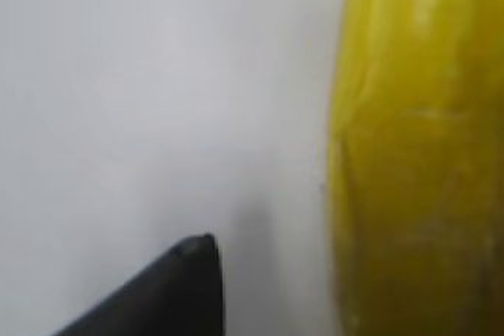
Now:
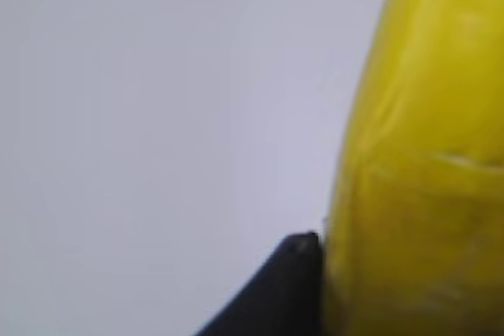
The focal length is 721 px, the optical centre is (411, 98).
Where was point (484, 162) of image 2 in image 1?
moved
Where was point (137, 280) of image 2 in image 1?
out of view
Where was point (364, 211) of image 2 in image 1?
moved
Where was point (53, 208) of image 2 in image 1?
out of view
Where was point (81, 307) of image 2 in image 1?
out of view
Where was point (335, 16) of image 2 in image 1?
out of view
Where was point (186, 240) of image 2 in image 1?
out of view
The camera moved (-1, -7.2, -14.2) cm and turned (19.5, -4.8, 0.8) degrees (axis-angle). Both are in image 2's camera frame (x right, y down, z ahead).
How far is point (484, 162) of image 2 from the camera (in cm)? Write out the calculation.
Match in image 1: it moved, so can't triangulate
Depth ≈ 9.0 cm
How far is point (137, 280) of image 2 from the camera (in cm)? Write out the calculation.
Match in image 1: out of view, so can't triangulate
Depth ≈ 30.2 cm
